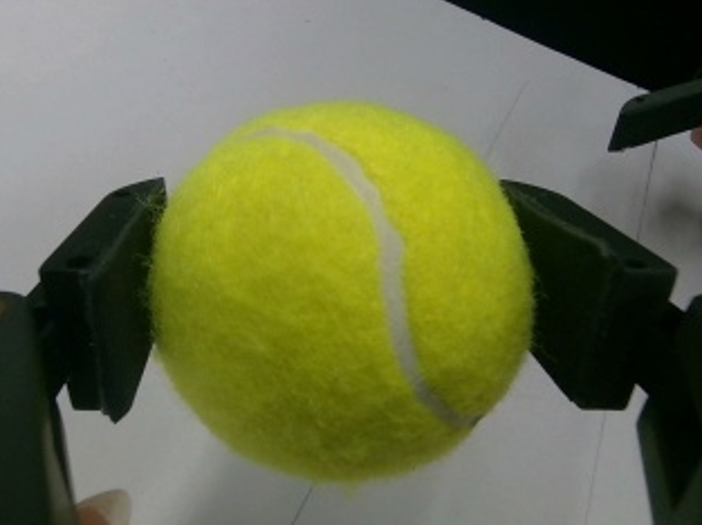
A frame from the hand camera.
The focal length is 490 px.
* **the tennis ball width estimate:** 6.7cm
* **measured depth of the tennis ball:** 7.1cm
